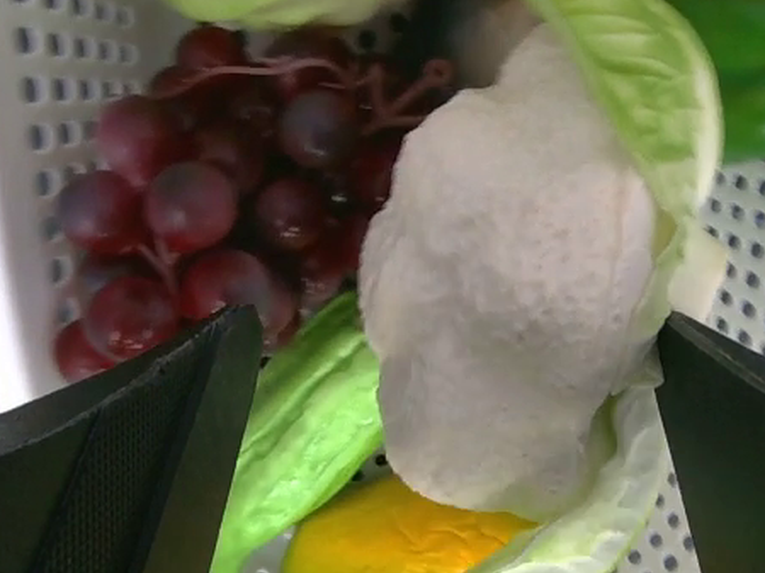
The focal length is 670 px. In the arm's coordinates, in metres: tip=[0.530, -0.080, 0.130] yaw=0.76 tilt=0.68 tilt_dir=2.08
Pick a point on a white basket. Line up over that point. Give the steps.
White basket: at (43, 28)
Going straight down, the gripper lands at: (454, 321)
Offset right in the image ≈ -0.094 m
Offset up in the image ≈ 0.066 m
Image right, in the arm's axes = (cos(yaw), sin(yaw)) = (cos(0.76), sin(0.76)) = (0.725, 0.689)
Image up, in the arm's axes = (-sin(yaw), cos(yaw)) = (-0.689, 0.725)
Move = offset right · image right + offset up · image up = -0.094 · (0.725, 0.689) + 0.066 · (-0.689, 0.725) = (-0.114, -0.017) m
Goal = tip + move = (0.530, -0.080) + (-0.114, -0.017) = (0.416, -0.097) m
Distance to move = √((-0.114)² + (-0.017)²) = 0.115 m
Lined up before the move (within 0.02 m)? 0.115 ≥ 0.02, so no
